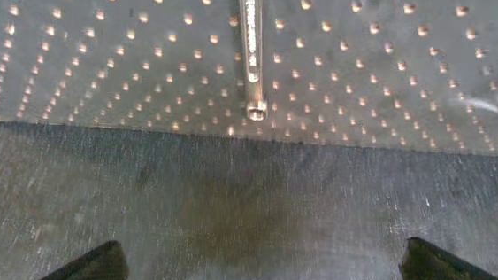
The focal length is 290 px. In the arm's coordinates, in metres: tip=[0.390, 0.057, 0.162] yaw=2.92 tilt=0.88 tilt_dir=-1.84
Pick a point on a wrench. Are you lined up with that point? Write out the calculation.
Wrench: pixel (251, 53)
Going straight down, the gripper lands at: (257, 270)
Error right in the picture ≈ -0.008 m
Error up in the picture ≈ 0.124 m
Picture right, in the arm's axes = (cos(yaw), sin(yaw)) = (cos(2.92), sin(2.92)) = (-0.976, 0.220)
Picture up, in the arm's axes = (-sin(yaw), cos(yaw)) = (-0.220, -0.976)
Move = error right × picture right + error up × picture up = -0.008 × (-0.976, 0.220) + 0.124 × (-0.220, -0.976) = (-0.019, -0.123) m
Target = tip + move = (0.390, 0.057) + (-0.019, -0.123) = (0.371, -0.066) m
Length of the move = √((-0.019)² + (-0.123)²) = 0.124 m
Lined up (within 0.02 m)? 0.124 ≥ 0.02, so no
